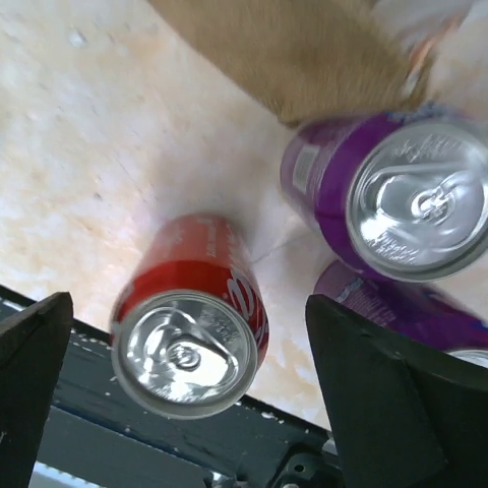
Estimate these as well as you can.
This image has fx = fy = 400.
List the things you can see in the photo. There is a red can, two purple cans, a piece of brown material and dark gripper fingers on a pale mottled surface.
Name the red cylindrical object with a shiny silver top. A drink can
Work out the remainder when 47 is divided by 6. The remainder is 5.
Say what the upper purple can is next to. Another purple can
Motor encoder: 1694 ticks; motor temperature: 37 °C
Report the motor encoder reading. The motor encoder reads 1694 ticks.
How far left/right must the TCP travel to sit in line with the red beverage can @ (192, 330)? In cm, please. right 0.1 centimeters
